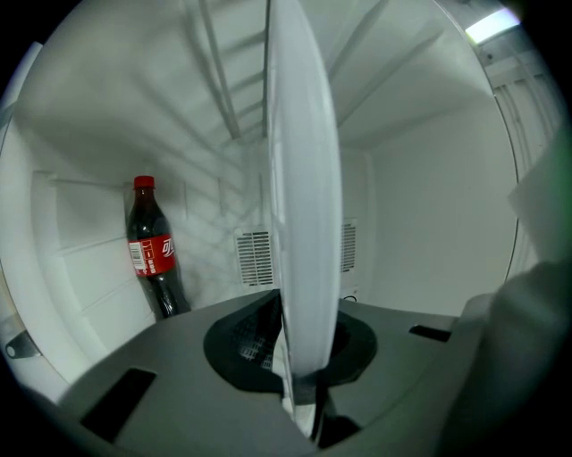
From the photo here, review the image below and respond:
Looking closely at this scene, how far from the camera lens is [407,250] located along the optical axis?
0.484 ft

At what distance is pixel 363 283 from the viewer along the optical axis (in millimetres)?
230

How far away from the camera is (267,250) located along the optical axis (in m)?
0.195

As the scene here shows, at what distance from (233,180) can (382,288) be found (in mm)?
294

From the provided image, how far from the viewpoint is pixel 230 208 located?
180 millimetres

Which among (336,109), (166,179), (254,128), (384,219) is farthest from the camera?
(384,219)

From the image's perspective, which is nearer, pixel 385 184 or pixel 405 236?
pixel 405 236

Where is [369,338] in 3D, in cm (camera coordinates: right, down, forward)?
(3.4, 4.5, 4.0)

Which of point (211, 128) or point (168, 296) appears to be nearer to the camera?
point (211, 128)

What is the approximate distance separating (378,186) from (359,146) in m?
0.070

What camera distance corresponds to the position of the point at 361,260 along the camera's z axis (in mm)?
223

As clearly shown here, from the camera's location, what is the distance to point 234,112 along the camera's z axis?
9.8 cm

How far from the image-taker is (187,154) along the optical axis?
15.4 cm

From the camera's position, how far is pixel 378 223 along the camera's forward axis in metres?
0.201

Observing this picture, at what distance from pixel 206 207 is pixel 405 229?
278 millimetres

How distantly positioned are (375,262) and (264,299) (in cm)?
21.6

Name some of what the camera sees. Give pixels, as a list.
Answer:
- shelf (303, 204)
- cola bottle (153, 251)

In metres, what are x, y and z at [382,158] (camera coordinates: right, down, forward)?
(0.150, -0.106, 0.168)
